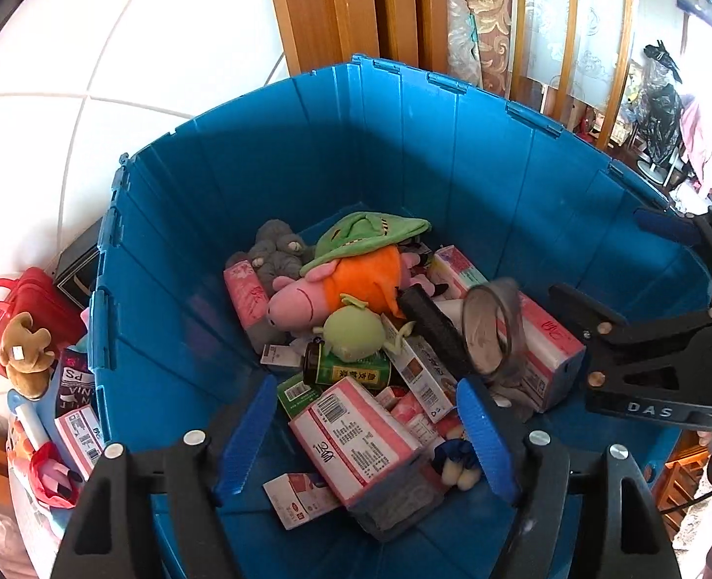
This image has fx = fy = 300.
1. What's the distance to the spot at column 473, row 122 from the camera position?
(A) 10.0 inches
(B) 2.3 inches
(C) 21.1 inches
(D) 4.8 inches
A
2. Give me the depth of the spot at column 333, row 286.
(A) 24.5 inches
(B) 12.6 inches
B
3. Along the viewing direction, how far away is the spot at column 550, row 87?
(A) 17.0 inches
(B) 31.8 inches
B
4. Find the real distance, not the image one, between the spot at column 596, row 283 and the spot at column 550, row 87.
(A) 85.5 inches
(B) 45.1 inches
B
